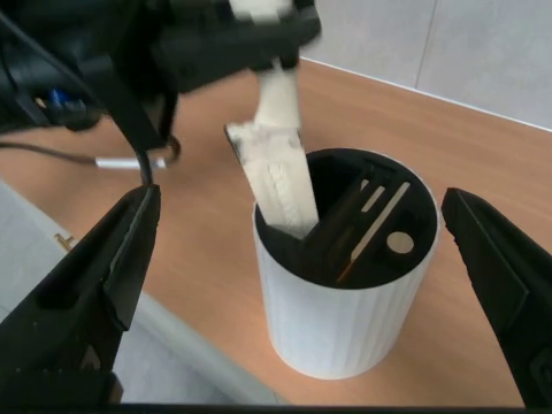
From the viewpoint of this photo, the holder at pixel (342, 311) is 281 millimetres away.
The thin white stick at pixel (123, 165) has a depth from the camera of 684 millimetres.
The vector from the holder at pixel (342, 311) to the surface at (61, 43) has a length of 243 millimetres.
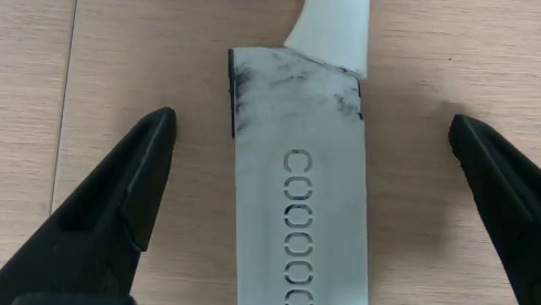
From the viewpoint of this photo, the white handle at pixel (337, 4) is 119 millimetres away.
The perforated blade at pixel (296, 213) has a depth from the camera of 117 millimetres.
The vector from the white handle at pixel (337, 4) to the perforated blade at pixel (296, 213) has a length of 71 millimetres.
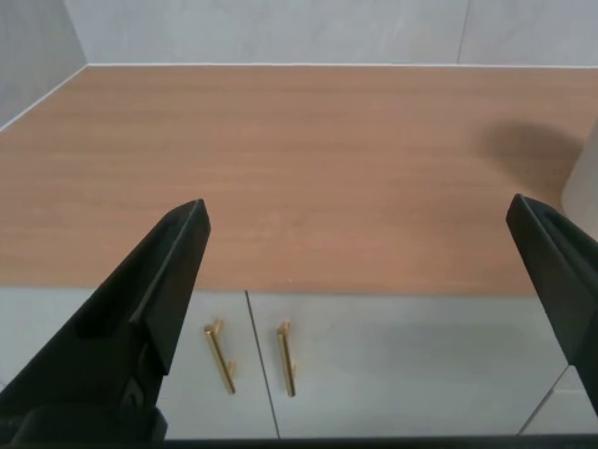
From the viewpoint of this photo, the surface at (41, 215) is 496 millimetres away.
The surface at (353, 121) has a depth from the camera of 639 millimetres.
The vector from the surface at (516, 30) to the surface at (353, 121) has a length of 419 millimetres.
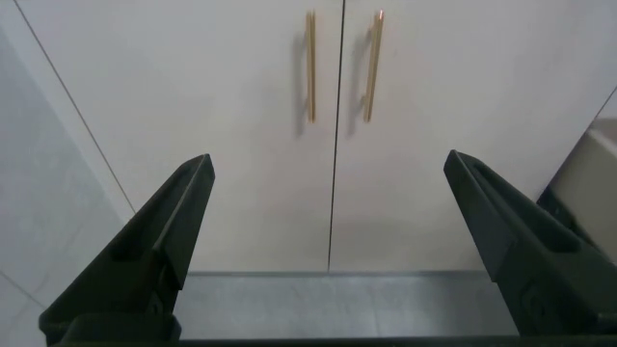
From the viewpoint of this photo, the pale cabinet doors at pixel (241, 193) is 586 millimetres away.
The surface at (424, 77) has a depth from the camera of 432 millimetres.
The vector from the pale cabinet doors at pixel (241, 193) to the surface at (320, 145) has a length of 181 millimetres.
